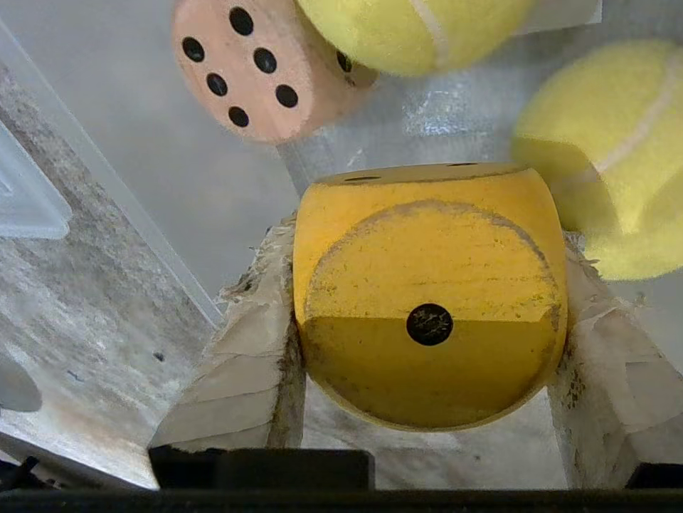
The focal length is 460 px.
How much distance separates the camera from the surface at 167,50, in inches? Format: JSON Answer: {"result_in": 8.4}
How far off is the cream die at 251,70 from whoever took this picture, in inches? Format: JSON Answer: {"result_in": 5.5}
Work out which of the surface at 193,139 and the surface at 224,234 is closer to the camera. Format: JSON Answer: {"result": "surface at 193,139"}
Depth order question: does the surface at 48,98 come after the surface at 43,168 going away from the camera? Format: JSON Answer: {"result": false}
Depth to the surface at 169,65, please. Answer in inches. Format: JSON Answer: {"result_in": 8.6}
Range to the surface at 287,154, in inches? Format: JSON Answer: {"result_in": 8.8}
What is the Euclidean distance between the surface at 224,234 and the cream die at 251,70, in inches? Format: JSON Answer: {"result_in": 6.2}
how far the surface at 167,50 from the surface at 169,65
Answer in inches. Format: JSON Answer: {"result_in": 0.3}
